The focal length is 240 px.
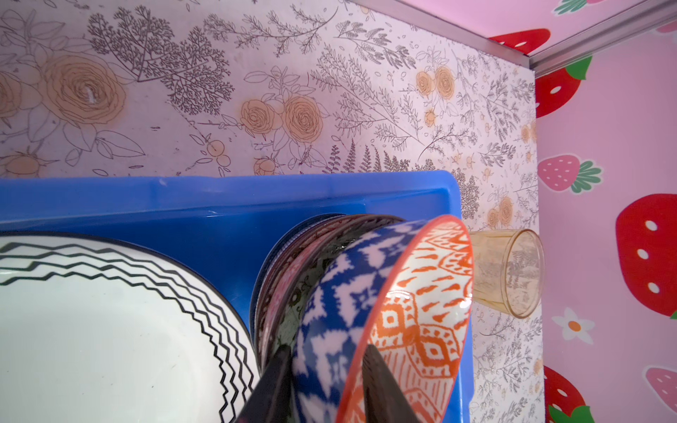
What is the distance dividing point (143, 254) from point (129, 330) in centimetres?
5.7

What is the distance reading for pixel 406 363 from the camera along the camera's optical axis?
136mm

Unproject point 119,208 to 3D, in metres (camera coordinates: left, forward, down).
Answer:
(0.072, 0.082, -0.004)

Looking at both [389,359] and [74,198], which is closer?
[74,198]

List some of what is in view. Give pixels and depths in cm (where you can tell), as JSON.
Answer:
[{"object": "blue plastic bin", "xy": [184, 198], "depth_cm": 9.0}, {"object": "amber tumbler", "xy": [508, 272], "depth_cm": 22.5}, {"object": "zigzag-rimmed plate", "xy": [92, 330], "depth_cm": 13.4}, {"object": "orange-patterned bowl", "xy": [422, 293]}]

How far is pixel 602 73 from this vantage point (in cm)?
40.6

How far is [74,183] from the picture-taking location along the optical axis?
0.076 meters

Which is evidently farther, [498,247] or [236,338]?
[498,247]

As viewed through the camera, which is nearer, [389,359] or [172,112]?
[389,359]

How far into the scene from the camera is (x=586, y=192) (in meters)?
0.435

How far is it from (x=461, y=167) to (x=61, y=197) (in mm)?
378

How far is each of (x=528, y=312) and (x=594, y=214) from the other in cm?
34.9

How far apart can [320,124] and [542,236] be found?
1.791 ft

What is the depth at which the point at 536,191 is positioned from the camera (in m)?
0.441

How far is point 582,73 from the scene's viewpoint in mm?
426

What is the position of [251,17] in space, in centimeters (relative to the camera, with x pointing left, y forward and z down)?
(6.3, 19.6, -15.9)

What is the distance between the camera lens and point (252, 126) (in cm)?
19.7

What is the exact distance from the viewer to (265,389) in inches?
2.73
